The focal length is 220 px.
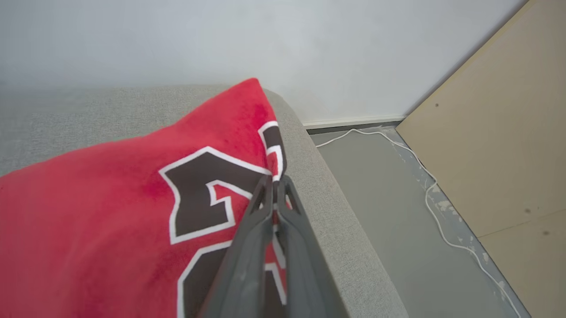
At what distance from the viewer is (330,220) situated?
28.2cm

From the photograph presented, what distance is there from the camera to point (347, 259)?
25.5 cm

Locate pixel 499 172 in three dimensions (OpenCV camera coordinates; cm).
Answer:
(64.1, 4.4, 61.4)

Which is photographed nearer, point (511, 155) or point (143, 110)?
point (143, 110)

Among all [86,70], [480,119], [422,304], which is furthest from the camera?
[480,119]

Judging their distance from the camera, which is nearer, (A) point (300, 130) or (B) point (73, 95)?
(B) point (73, 95)

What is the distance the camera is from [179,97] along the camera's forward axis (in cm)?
30.9

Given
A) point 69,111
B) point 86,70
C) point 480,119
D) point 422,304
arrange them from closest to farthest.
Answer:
point 69,111 → point 86,70 → point 422,304 → point 480,119

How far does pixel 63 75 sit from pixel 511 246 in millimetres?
1121

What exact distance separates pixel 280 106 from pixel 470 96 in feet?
2.127

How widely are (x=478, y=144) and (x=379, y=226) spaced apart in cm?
39.9

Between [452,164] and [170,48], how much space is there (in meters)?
0.876

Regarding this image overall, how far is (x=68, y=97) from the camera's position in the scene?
0.248 metres

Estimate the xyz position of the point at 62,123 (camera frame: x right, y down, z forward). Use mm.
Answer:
(-238, -37, 225)

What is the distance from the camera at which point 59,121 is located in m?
0.225

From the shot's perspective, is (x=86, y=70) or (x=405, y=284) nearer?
(x=86, y=70)

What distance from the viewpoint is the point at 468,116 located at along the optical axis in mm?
660

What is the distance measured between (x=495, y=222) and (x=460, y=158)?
21.7 cm

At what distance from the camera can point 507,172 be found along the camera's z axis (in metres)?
0.597

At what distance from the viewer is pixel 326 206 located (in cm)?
29.4

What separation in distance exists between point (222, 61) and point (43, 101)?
0.265m

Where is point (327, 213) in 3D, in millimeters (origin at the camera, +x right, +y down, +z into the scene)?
(59, 74, 286)

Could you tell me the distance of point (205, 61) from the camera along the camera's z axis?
391 millimetres
